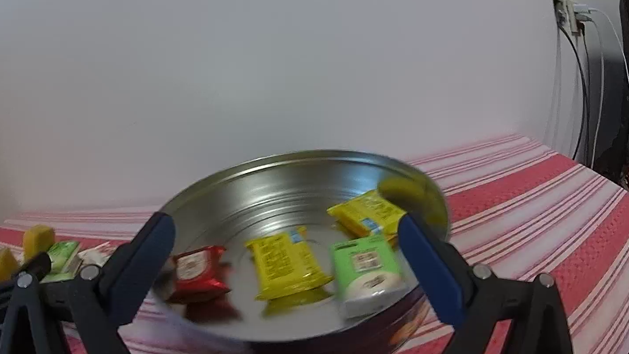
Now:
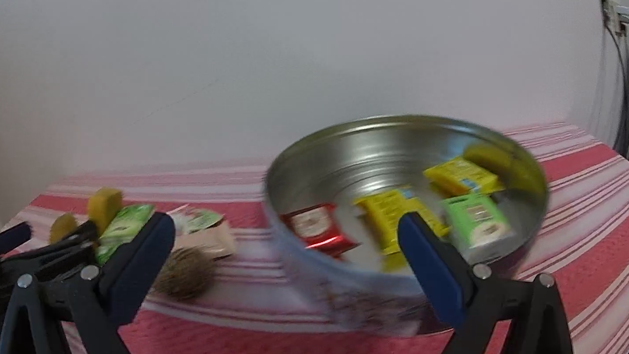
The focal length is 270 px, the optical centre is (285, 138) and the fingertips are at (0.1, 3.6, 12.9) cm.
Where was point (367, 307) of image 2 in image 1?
out of view
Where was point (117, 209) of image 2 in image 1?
[50, 244]
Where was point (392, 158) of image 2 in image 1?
[293, 197]
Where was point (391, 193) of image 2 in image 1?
[280, 236]
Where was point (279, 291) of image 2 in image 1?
[162, 326]
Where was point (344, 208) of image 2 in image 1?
[236, 250]
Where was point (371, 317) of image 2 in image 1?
out of view
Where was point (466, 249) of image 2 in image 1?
[342, 303]
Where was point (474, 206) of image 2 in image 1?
[364, 252]
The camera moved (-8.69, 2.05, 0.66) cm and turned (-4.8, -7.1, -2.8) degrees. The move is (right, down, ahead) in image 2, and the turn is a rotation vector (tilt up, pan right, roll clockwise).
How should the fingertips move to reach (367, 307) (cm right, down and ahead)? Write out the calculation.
Match in image 1: out of view, so can't triangulate
Depth ~ 13.8 cm
Right of the camera ~ 5.1 cm
Down from the camera ~ 10.5 cm
From the fingertips = (right, down, depth) - fingertips = (5.1, 10.5, 13.8) - (0.1, 3.6, 12.9) = (5.0, 6.9, 0.9) cm
Is that point where the fingertips would close? no
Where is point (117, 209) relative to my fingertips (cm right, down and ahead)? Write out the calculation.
Match in image 1: (50, 244)
Lens distortion: too large to triangulate
Depth ~ 28.1 cm
Right of the camera ~ -20.8 cm
Down from the camera ~ 8.8 cm
From the fingertips = (right, down, depth) - fingertips = (-20.8, 8.8, 28.1) - (0.1, 3.6, 12.9) = (-20.9, 5.2, 15.2) cm
Is that point where the fingertips would close? no
